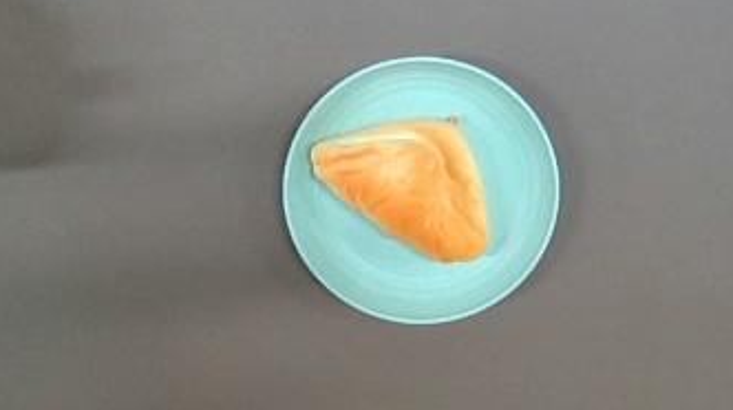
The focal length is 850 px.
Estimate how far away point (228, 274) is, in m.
0.648
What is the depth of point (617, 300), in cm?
65.5
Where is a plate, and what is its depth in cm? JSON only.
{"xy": [354, 259], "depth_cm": 63.5}
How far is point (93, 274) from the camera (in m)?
0.647
